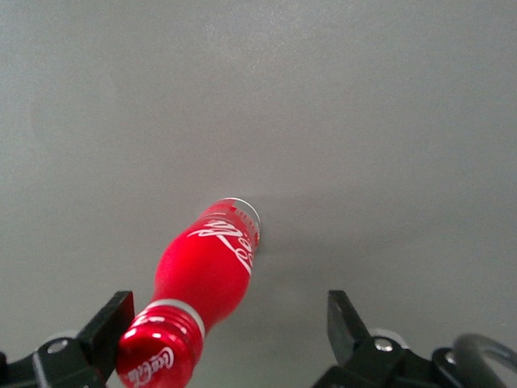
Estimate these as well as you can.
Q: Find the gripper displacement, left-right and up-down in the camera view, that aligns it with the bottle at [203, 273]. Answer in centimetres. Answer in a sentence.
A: Getting the TCP in line with the bottle at [203, 273] takes 1.1 cm to the left and 1.3 cm up.
